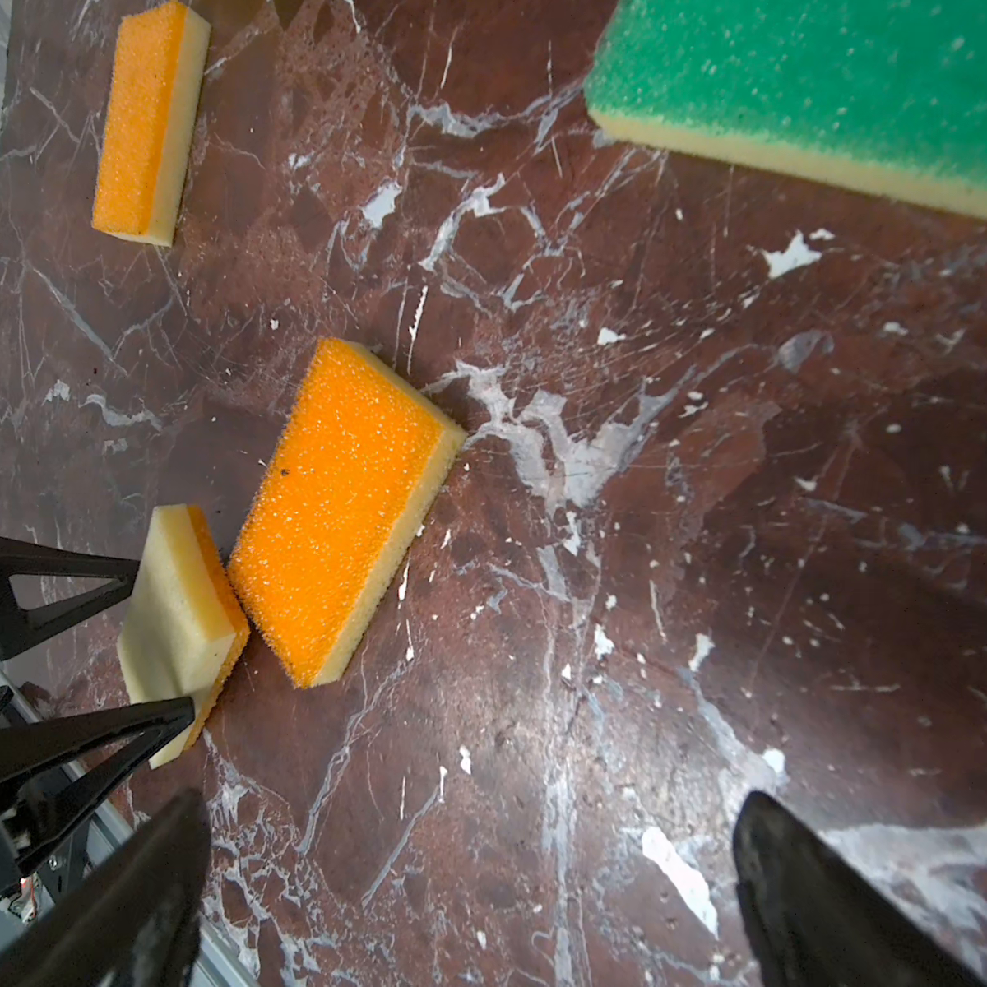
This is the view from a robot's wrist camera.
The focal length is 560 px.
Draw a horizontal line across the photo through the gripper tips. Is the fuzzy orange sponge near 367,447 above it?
Yes.
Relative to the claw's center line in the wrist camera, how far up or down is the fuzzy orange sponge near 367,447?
1.2 centimetres up.
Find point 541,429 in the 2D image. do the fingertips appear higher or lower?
Lower.
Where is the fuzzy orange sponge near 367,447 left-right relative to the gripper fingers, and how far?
3.8 centimetres left.
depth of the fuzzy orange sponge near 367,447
20.4 centimetres.
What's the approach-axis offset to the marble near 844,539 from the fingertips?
5.5 centimetres.
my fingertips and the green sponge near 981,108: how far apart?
15.8 centimetres.
